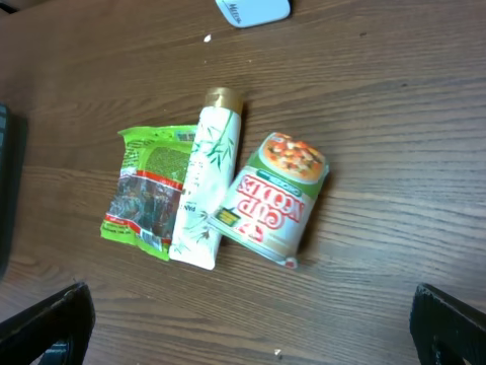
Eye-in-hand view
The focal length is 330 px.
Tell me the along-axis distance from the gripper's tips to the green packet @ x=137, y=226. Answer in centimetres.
28.9 cm

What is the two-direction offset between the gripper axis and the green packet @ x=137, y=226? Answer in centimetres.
14.8 cm left / 15.9 cm down

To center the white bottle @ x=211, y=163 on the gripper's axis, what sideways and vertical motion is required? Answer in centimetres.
4.6 cm left / 6.5 cm down

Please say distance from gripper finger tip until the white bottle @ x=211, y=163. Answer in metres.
0.285 m

